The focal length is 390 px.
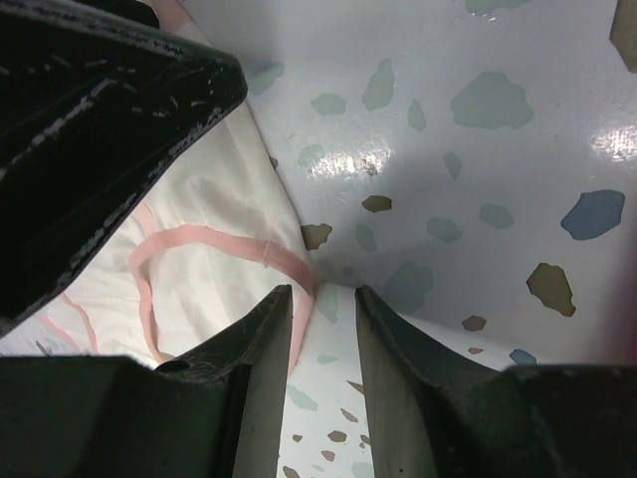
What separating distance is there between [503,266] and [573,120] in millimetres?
46

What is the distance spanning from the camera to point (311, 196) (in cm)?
14.1

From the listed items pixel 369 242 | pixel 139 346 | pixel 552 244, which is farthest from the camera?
pixel 139 346

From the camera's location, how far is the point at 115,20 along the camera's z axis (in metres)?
0.078

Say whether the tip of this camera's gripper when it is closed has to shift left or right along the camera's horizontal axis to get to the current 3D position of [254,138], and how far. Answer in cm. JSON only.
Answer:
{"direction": "left", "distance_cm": 2.4}

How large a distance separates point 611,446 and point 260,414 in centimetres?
6.5

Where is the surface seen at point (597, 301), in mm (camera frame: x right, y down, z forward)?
(79, 16, 113)

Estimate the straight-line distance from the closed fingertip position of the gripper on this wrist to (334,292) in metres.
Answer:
0.010

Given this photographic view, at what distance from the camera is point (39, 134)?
0.075 m

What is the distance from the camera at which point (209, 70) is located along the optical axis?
0.317 feet

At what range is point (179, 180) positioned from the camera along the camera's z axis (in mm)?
166

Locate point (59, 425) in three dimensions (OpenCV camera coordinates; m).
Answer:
(-0.021, 0.014, 0.031)

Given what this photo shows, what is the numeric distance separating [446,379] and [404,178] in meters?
0.070

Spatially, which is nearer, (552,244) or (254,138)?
(552,244)

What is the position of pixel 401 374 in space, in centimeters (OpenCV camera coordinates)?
(1.3, 2.3, 6.9)

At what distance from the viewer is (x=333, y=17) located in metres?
0.107

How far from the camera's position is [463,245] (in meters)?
0.123

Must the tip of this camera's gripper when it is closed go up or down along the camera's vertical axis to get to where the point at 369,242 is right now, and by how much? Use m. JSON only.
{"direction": "up", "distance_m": 0.019}

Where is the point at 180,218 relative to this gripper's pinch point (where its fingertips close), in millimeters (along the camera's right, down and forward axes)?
(-65, -30, 29)

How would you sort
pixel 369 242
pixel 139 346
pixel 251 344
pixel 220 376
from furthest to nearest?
pixel 139 346 → pixel 369 242 → pixel 251 344 → pixel 220 376

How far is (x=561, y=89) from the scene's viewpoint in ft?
0.303

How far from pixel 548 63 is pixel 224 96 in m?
0.080

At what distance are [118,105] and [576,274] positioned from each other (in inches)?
4.97

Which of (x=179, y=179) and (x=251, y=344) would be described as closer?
(x=251, y=344)

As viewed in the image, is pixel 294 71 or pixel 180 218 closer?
pixel 294 71

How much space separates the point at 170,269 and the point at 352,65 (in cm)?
14.2

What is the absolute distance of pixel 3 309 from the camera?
0.075 m
